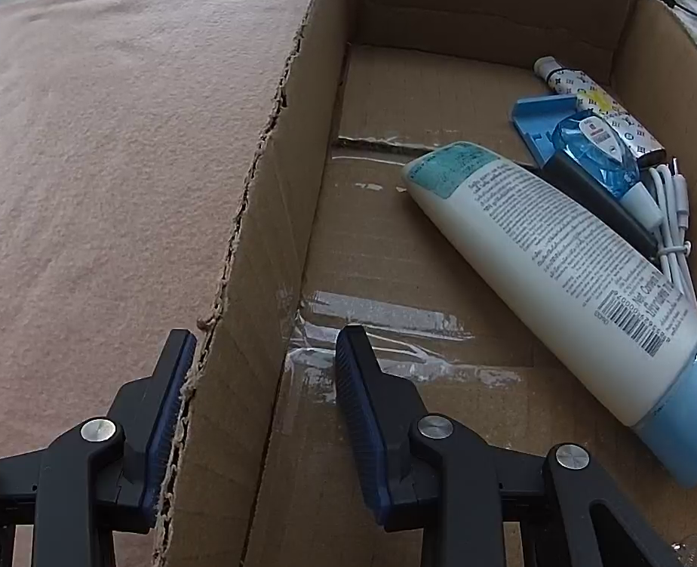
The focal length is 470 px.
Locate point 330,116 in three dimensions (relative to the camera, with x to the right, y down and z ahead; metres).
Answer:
(-0.006, -0.065, 0.175)

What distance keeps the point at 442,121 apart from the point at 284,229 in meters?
0.106

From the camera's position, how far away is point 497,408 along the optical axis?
129 millimetres

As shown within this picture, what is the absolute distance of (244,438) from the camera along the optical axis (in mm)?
96

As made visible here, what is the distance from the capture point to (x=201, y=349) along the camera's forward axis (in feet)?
0.232

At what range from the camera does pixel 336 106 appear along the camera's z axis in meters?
0.188

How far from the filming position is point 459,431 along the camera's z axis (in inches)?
3.32

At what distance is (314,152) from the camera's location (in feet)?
0.479

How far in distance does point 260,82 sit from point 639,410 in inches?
7.94

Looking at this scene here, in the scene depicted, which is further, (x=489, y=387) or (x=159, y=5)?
(x=159, y=5)

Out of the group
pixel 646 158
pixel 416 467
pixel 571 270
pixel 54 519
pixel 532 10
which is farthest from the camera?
pixel 532 10

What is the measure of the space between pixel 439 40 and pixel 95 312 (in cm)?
20.1

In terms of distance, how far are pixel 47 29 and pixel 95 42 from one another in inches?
2.39

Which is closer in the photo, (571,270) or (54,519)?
(54,519)

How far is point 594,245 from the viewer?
0.409ft

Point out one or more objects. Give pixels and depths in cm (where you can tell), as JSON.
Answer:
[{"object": "blue dispenser", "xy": [588, 143], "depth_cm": 15.5}, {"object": "white cable", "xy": [671, 211]}, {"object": "white-and-blue lotion tube", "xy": [573, 278], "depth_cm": 12.1}, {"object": "patterned tube", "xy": [603, 105], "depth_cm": 17.9}]

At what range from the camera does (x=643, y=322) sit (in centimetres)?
10.9

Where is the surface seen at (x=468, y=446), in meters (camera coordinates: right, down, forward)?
(0.023, 0.030, 0.080)
